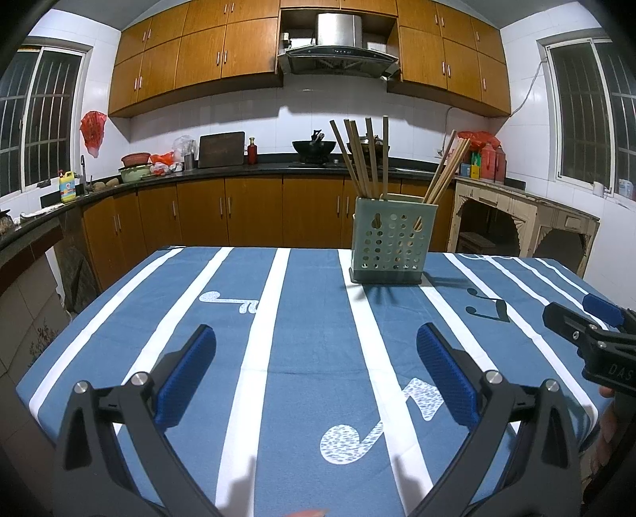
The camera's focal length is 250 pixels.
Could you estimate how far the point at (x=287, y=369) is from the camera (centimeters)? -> 23.6 cm.
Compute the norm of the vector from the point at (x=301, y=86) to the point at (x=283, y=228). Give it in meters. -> 1.275 m.
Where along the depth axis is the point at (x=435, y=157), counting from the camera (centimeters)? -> 192.3 cm.
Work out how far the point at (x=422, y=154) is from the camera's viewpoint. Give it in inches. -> 75.5 in.
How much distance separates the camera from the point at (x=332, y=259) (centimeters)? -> 49.9 cm.
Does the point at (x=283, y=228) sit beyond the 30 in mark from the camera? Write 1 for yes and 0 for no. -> 1
